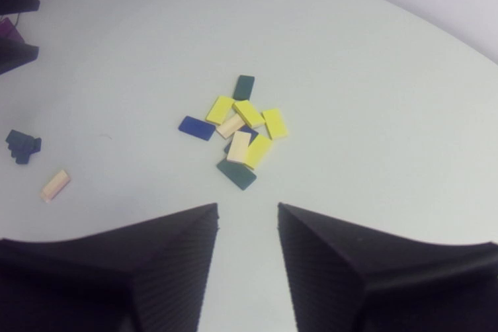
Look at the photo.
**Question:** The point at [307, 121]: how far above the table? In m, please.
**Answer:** 0.000

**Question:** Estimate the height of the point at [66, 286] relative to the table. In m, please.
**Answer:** 0.250

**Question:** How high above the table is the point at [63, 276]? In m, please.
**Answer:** 0.252

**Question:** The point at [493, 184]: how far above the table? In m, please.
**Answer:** 0.000

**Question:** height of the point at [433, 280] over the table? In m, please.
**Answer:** 0.250

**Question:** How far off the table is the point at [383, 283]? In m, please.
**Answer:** 0.250

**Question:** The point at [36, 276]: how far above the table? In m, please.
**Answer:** 0.251

